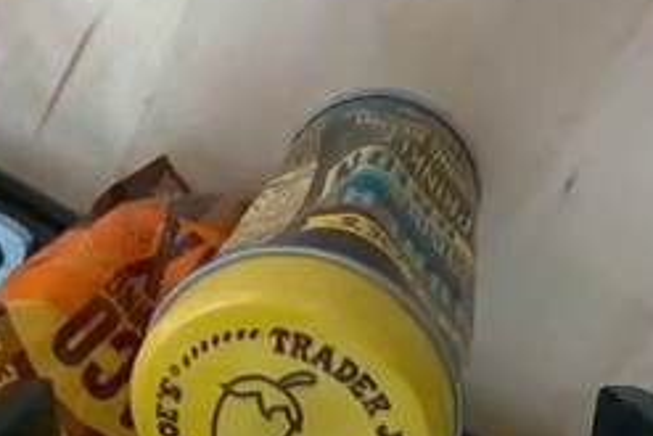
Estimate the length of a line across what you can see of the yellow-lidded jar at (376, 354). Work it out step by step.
Physical size: about 4.3 cm
Opposite edges: (223, 249), (463, 414)
Size in pixels = sqrt((463 - 223)^2 + (414 - 249)^2) = 291 px
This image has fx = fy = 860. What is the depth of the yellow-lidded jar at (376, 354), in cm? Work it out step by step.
Depth = focal length * physical size / size in pixels = 860 * 4.3 / 291 = 12.7 cm
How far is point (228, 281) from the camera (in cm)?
12.6
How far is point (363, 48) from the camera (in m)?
0.207
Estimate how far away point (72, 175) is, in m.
0.245
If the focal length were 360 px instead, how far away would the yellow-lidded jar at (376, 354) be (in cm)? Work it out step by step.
Depth = focal length * physical size / size in pixels = 360 * 4.3 / 291 = 5.3 cm
